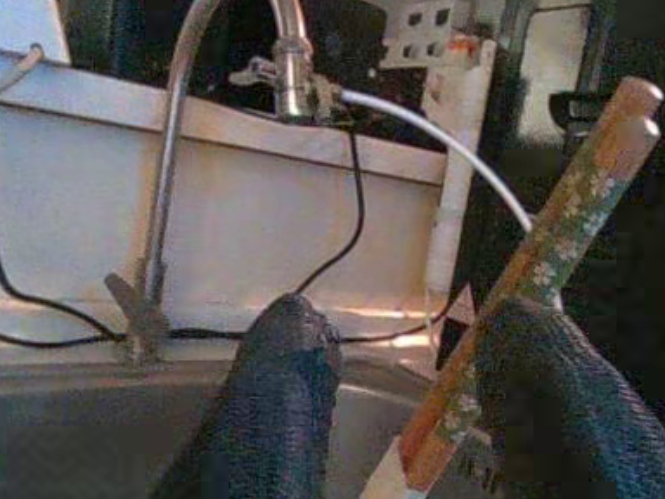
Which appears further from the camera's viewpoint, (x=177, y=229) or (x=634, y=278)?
(x=177, y=229)

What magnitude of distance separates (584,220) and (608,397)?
6.2cm

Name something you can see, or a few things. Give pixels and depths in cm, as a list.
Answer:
- chopsticks (548,243): 13.0 cm

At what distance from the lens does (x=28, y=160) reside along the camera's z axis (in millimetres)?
574

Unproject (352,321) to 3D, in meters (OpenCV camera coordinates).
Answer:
(0.024, 0.085, 0.817)

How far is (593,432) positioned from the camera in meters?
0.068

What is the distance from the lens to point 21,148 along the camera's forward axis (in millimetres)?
569

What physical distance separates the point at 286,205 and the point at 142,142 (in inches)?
6.73

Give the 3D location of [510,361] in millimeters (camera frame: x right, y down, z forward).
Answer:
(22, 14, 87)

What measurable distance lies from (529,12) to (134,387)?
49.6 centimetres

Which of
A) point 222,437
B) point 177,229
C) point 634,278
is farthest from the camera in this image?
point 177,229

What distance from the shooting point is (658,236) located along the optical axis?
56.4 cm

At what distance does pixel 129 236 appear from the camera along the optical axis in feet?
2.075

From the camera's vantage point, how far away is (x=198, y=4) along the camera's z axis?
0.555 meters

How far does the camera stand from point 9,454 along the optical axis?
51.4cm

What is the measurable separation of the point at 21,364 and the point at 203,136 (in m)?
0.248

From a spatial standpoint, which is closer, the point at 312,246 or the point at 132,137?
the point at 132,137

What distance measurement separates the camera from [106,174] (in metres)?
0.610
